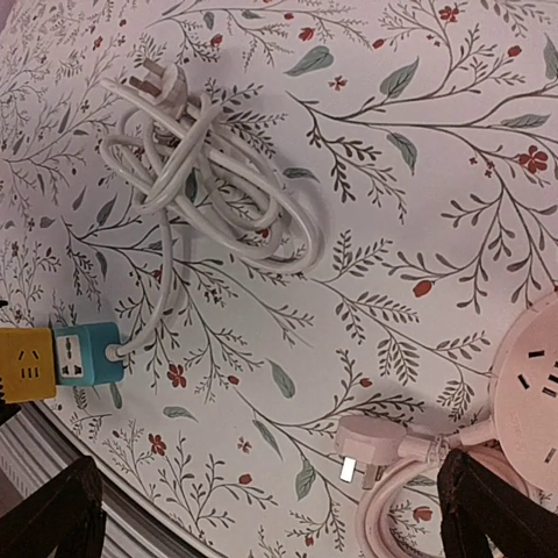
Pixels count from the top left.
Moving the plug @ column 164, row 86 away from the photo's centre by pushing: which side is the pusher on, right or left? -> right
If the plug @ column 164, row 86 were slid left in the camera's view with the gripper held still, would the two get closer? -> no
